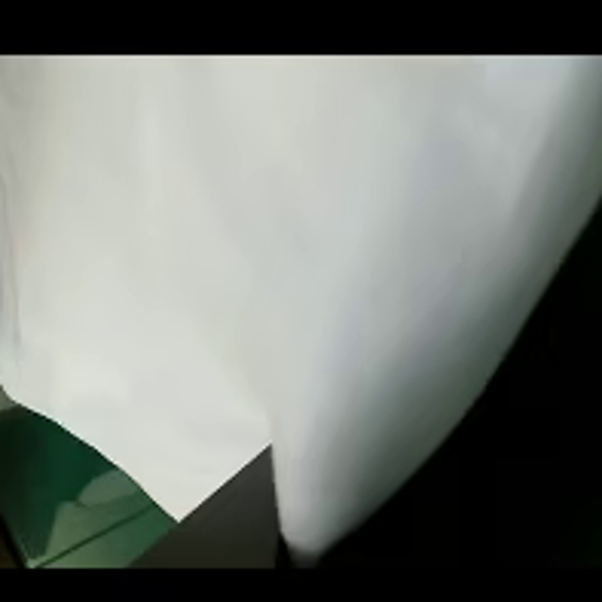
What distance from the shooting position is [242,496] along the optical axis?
0.127 m

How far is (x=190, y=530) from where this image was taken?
0.369 ft

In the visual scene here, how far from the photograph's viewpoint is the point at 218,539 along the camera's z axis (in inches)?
4.30

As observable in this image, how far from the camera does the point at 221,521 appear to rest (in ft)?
0.382
